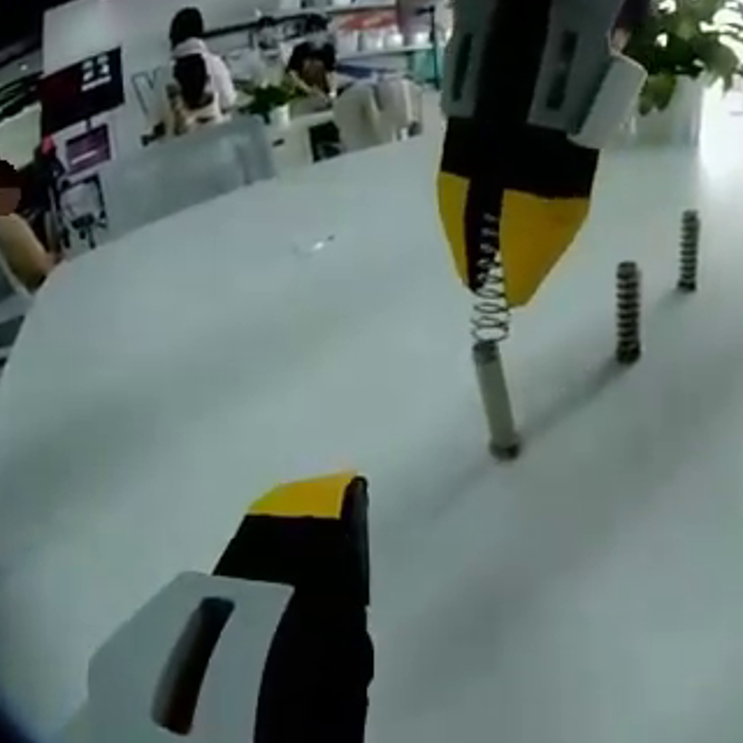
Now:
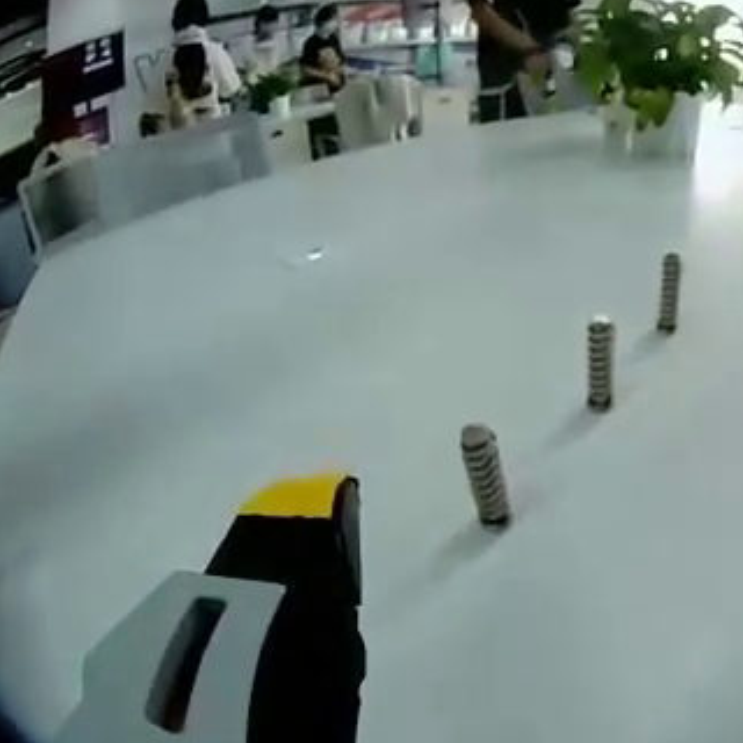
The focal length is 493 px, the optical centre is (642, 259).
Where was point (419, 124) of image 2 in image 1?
[419, 125]
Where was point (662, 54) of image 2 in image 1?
[663, 40]
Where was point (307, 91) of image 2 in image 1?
[304, 102]
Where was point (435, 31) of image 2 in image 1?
[430, 36]
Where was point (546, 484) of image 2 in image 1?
[576, 433]
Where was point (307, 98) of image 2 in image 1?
[305, 108]
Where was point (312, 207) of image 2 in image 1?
[320, 202]
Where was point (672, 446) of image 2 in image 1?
[699, 393]
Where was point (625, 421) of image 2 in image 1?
[651, 372]
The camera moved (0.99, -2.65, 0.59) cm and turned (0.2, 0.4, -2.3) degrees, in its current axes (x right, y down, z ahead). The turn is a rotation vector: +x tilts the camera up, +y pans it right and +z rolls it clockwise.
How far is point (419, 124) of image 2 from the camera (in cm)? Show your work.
Match in image 1: (419, 125)
Lens distortion: too large to triangulate
Depth by eye: about 276.7 cm
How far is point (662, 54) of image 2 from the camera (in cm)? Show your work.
Match in image 1: (663, 40)
Lens distortion: too large to triangulate
Depth by eye: about 81.9 cm
